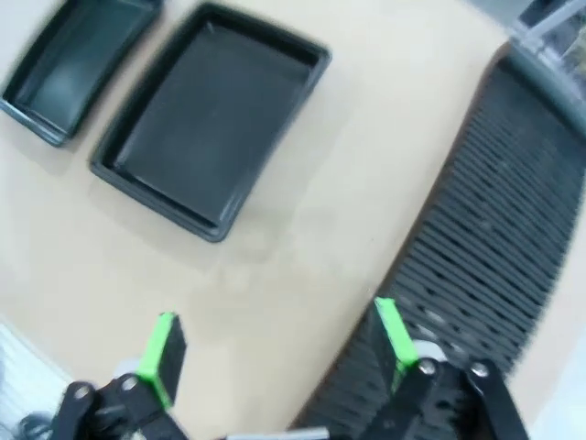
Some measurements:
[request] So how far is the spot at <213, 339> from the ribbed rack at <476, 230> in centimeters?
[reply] 25.2 centimetres
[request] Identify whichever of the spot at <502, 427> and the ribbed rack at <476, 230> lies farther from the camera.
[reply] the ribbed rack at <476, 230>
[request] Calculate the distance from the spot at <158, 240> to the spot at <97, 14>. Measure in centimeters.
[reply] 26.9 centimetres
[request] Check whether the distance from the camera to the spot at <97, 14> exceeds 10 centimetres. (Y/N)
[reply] Y
